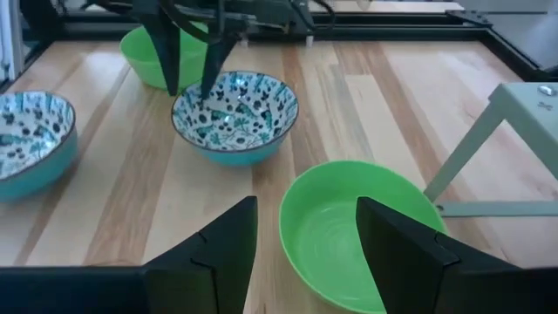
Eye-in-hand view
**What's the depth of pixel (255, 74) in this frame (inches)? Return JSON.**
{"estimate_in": 12.3}

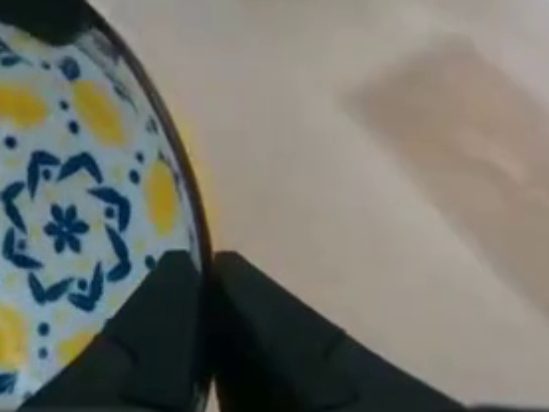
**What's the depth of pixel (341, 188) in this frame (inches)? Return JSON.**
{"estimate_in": 8.1}

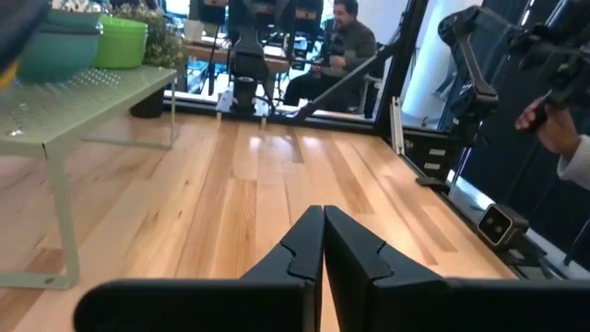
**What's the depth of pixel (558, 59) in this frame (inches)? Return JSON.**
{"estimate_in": 20.4}

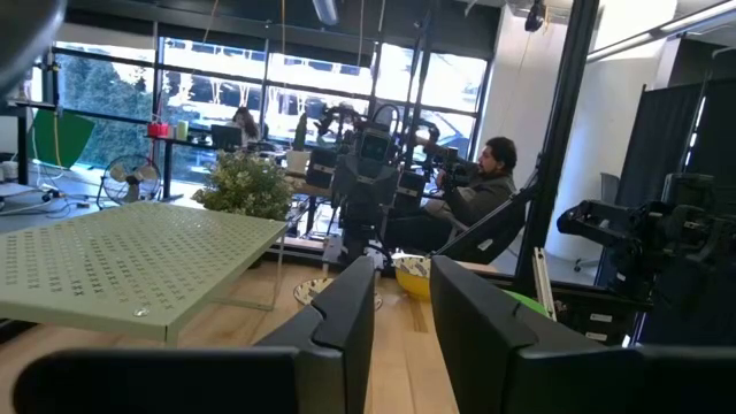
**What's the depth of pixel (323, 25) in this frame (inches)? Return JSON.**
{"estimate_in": 144.0}

